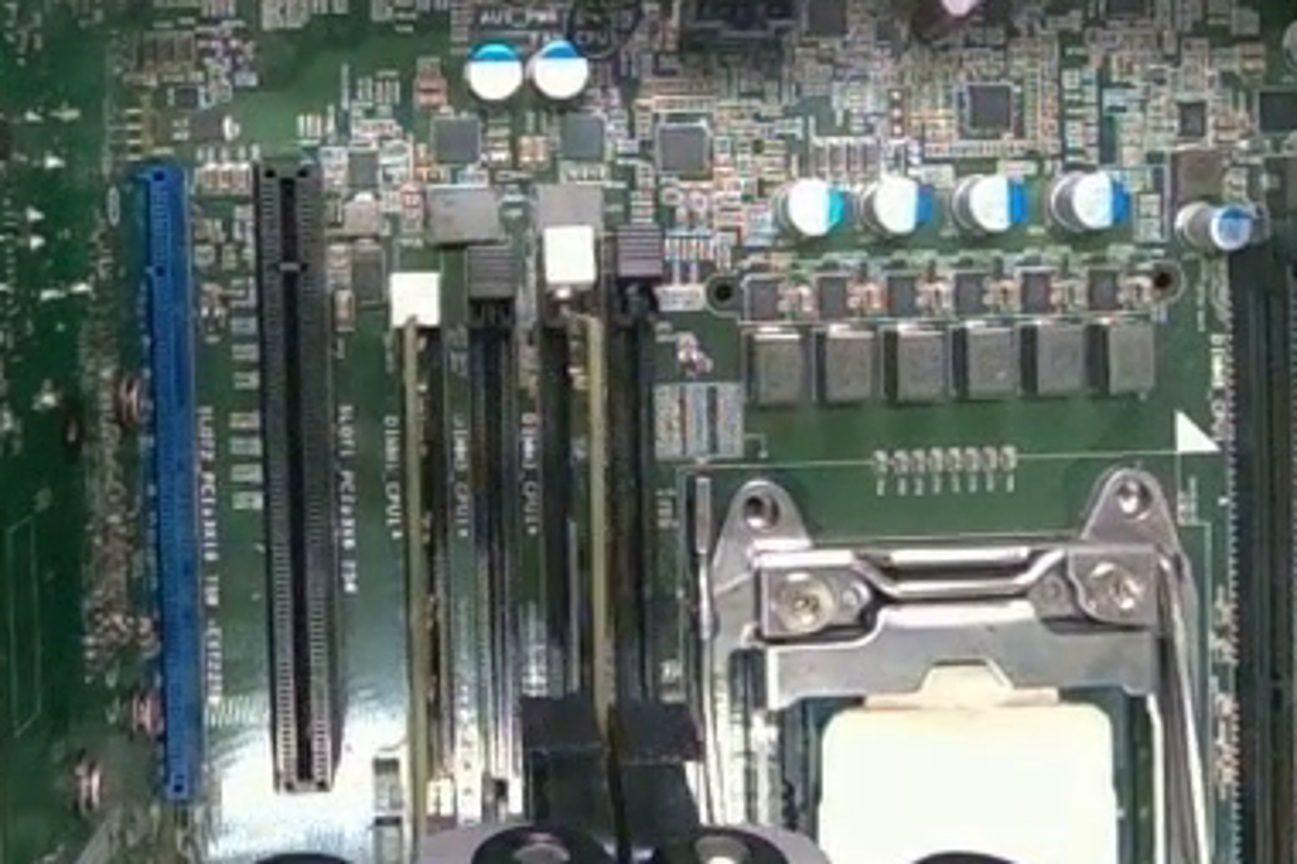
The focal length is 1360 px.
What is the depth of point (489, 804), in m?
0.20
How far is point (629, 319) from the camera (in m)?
0.19
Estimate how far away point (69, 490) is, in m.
0.15
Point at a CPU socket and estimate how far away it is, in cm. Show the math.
Location: (971, 773)
Edge pixels: (715, 720), (1203, 702)
Size in the image = √((1203 - 715)² + (720 - 702)²) = 488 px
Physical size ≈ 7.2 cm
Distance from the camera = focal length × physical size / size in the image = 1360 × 7.2 / 488 = 20.1 cm
